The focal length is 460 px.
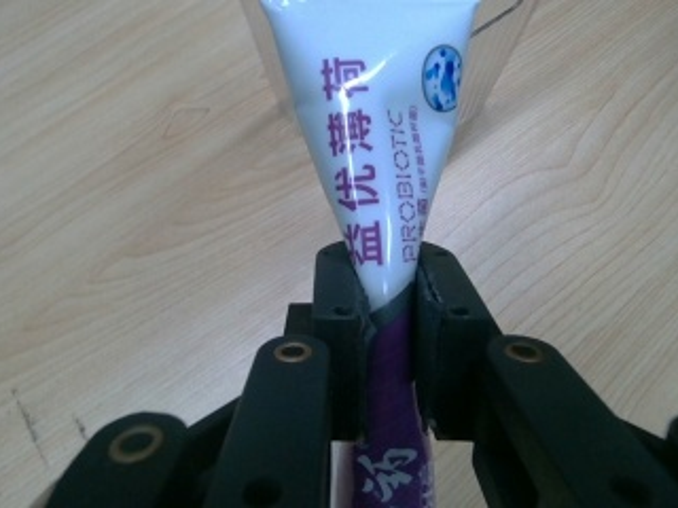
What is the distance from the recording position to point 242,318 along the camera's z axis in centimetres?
23.3

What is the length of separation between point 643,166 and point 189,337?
0.865ft

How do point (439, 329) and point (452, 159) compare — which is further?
point (452, 159)

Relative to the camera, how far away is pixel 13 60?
0.289m

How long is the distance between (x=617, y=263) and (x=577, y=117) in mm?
90

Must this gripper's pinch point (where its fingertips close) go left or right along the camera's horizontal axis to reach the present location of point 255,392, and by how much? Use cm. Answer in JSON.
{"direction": "left", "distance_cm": 2.1}

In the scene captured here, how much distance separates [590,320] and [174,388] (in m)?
0.209

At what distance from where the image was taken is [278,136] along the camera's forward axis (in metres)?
0.267

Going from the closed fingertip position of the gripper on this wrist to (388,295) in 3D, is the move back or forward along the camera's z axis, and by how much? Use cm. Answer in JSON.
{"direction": "back", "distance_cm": 2.2}

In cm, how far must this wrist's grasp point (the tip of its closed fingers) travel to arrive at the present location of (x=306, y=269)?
13.1

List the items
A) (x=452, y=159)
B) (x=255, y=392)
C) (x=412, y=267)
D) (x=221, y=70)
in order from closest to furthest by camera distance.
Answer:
(x=255, y=392) < (x=412, y=267) < (x=452, y=159) < (x=221, y=70)

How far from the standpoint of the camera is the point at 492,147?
0.263 m

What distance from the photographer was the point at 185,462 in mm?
57

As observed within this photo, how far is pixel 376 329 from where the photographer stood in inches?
3.60

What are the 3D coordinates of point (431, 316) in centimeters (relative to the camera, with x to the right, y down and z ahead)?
(1.7, 1.1, 8.3)

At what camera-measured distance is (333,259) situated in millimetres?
97

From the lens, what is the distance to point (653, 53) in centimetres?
28.2

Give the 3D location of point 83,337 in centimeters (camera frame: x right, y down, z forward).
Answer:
(-13.0, 4.3, 23.1)

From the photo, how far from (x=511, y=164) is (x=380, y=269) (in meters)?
0.200

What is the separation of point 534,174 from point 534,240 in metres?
0.039

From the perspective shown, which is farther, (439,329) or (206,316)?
(206,316)

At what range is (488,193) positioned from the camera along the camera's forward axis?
0.253 m

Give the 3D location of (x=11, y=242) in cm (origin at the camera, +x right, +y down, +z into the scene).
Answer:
(-18.1, -0.6, 24.9)

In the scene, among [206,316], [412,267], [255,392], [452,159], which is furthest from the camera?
[452,159]

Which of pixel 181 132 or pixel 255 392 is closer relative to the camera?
pixel 255 392

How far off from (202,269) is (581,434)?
0.212 metres

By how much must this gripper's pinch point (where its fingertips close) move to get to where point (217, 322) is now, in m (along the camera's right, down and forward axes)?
(-0.071, 0.029, 0.120)
